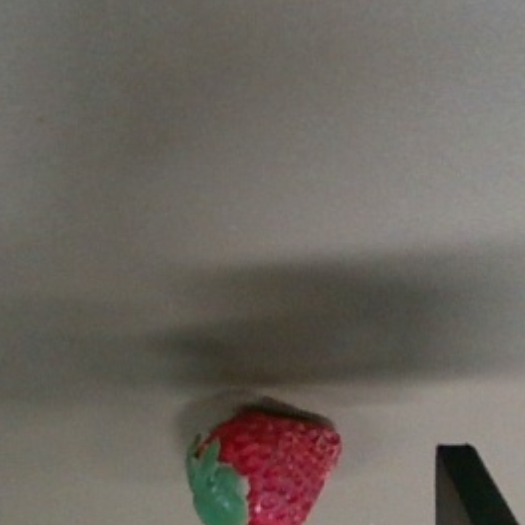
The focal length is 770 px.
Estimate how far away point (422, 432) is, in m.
0.194
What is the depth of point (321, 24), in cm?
14.5
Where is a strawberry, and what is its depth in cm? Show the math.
Location: (257, 470)
Opposite edges: (199, 517), (333, 428)
Size in pixels = sqrt((333 - 199)^2 + (517 - 428)^2) = 161 px
Physical size: about 3.8 cm
Distance = focal length * physical size / size in pixels = 770 * 3.8 / 161 = 18.2 cm
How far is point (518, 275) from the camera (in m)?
0.171
